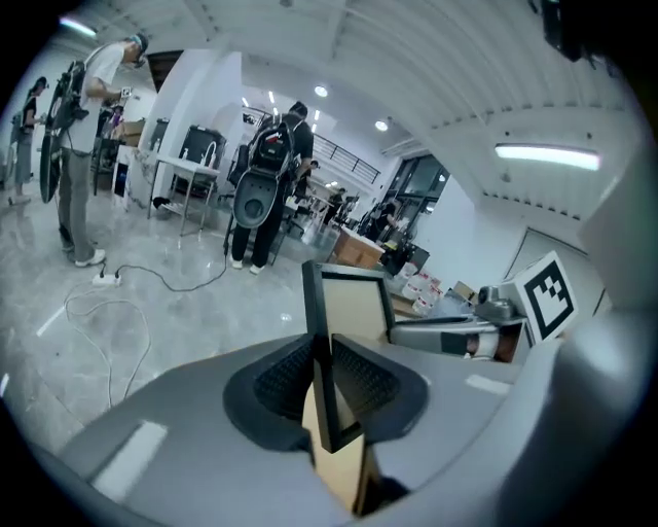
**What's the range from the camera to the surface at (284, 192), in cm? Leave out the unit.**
134.1

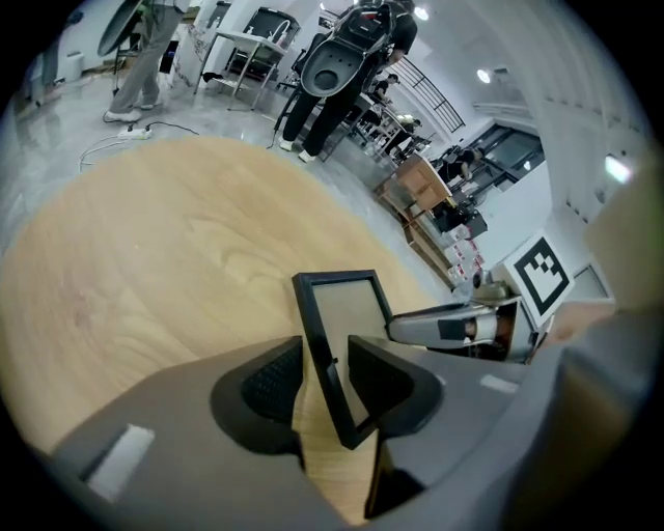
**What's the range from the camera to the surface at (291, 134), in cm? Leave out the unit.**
109.2

